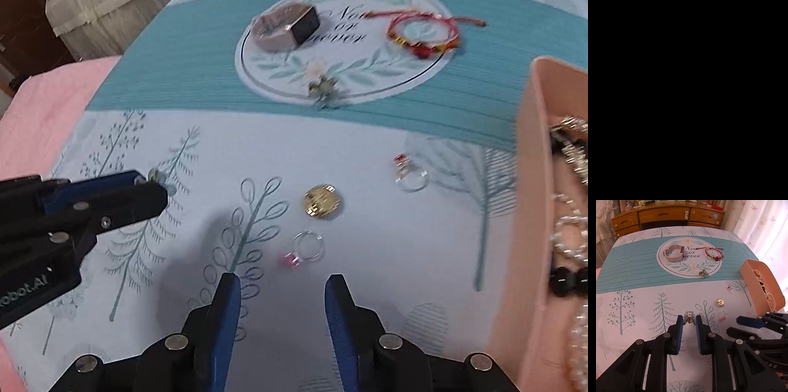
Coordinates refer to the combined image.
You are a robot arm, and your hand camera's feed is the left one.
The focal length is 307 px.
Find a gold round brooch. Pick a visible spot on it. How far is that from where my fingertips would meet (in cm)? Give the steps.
Where the fingertips would meet: pixel (283, 294), depth ~ 12.9 cm
Gold round brooch: pixel (322, 201), depth ~ 17.1 cm
Forward = object depth - fingertip depth = 17.1 - 12.9 = 4.2 cm
Right of the fingertips ~ 2.2 cm
Down from the fingertips ~ -4.1 cm
Distance = sqrt(forward**2 + right**2 + down**2) = sqrt(4.2**2 + 2.2**2 + (-4.1)**2) = 6.3 cm
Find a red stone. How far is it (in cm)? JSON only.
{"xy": [400, 160], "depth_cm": 16.5}
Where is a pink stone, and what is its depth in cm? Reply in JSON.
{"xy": [305, 248], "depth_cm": 16.7}
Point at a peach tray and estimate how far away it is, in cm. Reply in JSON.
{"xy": [528, 226], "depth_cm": 10.7}
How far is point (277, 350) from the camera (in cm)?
14.8
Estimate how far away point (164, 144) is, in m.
0.246
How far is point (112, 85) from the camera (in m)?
0.347
